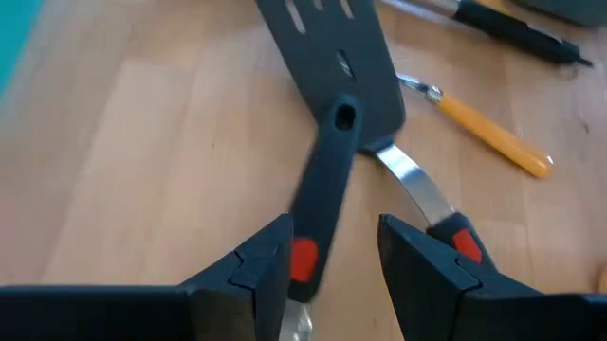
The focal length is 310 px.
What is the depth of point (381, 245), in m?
0.101
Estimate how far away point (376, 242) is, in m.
0.186
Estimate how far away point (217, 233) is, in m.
0.174
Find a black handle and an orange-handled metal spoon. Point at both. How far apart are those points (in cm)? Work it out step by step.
Black handle: at (317, 203), depth ≈ 15.4 cm
Orange-handled metal spoon: at (534, 161), depth ≈ 21.5 cm
Gap across the image ≈ 15.8 cm
Depth gap = 21.5 - 15.4 = 6.1 cm
Total distance = √(gap across the image² + depth gap²) = √(15.8² + 6.1²) = 16.9 cm
